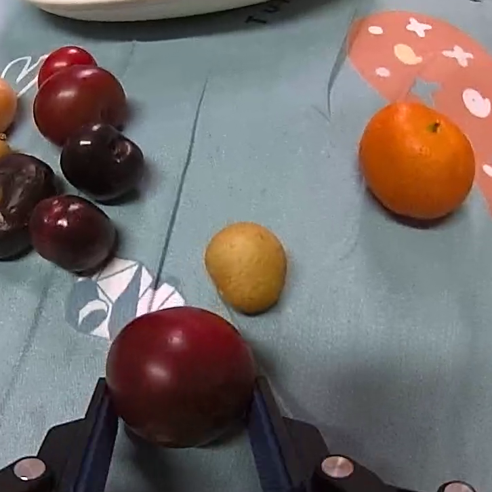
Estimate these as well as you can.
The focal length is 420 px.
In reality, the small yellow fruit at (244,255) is one inch wide.
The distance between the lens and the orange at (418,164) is five inches.
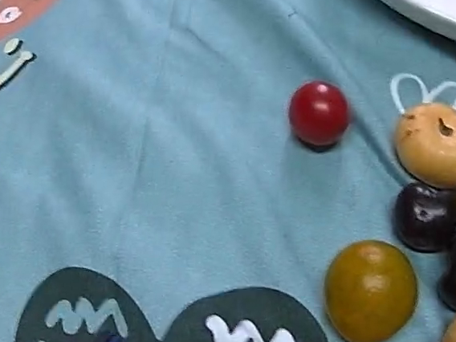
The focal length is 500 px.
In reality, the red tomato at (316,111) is one inch wide.
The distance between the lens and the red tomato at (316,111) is nine inches.
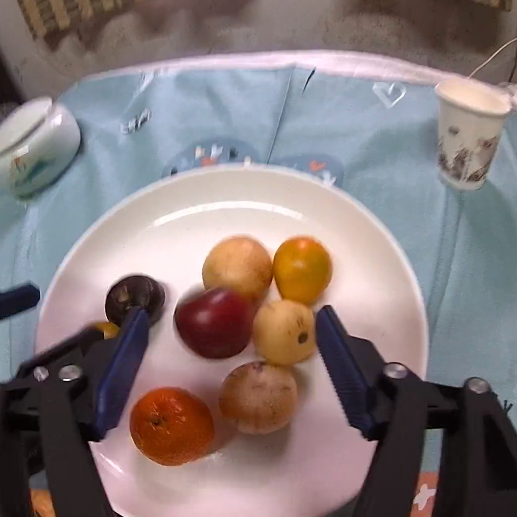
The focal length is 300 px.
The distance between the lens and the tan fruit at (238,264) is seven inches.
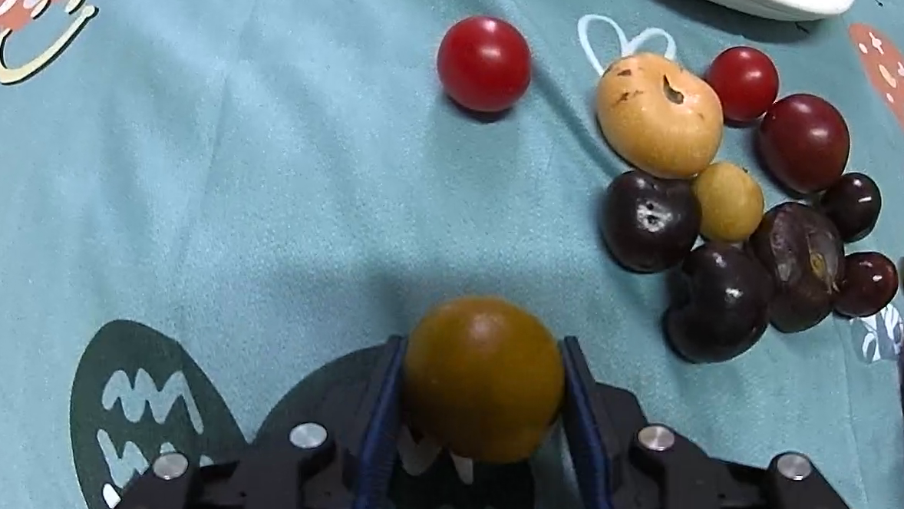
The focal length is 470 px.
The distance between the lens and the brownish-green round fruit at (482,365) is four inches.
